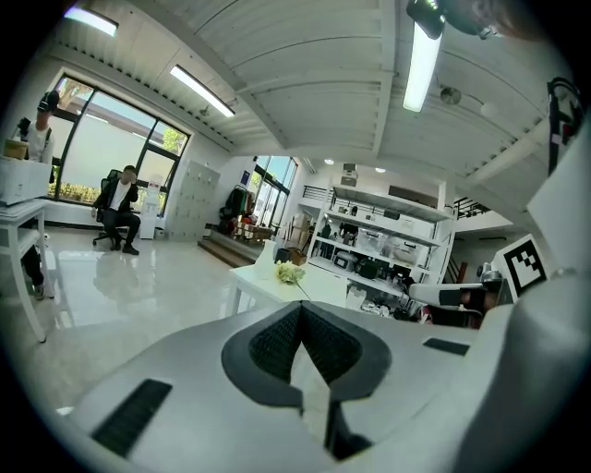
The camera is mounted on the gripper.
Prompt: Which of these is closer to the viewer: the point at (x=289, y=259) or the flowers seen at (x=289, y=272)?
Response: The nearer one is the flowers seen at (x=289, y=272).

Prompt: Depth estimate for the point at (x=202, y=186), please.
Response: Close to 9.2 ft.

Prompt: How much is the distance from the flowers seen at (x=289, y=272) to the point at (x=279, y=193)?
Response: It's about 18.6 ft.

